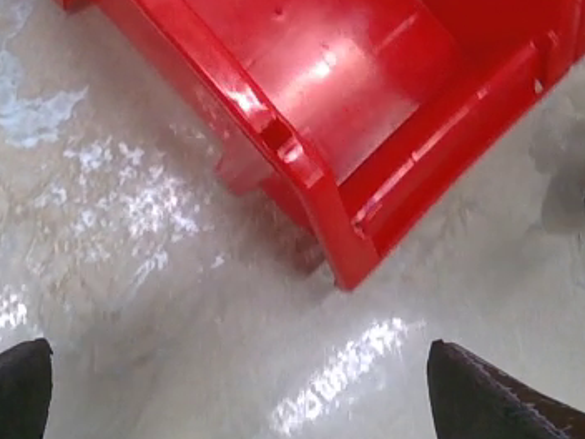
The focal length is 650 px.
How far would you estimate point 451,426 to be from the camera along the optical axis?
0.425ft

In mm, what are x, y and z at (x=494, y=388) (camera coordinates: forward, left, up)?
(110, -34, -29)

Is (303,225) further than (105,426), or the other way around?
(303,225)

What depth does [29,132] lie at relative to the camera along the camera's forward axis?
0.744 ft

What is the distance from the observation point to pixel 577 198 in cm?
27.7

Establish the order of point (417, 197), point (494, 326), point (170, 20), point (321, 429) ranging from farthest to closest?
point (494, 326) → point (321, 429) → point (417, 197) → point (170, 20)

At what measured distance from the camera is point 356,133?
25.4 cm

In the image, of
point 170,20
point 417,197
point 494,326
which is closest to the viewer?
point 170,20

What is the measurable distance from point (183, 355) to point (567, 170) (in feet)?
0.58

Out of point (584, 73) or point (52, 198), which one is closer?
point (52, 198)

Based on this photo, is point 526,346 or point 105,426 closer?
point 105,426

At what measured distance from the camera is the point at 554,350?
0.27m

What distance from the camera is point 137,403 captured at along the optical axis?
0.23 metres

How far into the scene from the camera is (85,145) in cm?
23.1

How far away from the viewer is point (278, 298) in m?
0.24

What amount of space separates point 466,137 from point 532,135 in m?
0.07

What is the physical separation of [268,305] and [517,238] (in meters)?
0.11

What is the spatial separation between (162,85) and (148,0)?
0.08m

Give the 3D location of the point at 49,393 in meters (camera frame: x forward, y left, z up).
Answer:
(0.145, 0.056, -0.040)

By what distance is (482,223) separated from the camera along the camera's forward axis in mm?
266

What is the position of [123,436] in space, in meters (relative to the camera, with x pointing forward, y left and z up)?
(0.226, 0.060, -0.077)

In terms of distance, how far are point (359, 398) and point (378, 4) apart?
0.15 metres
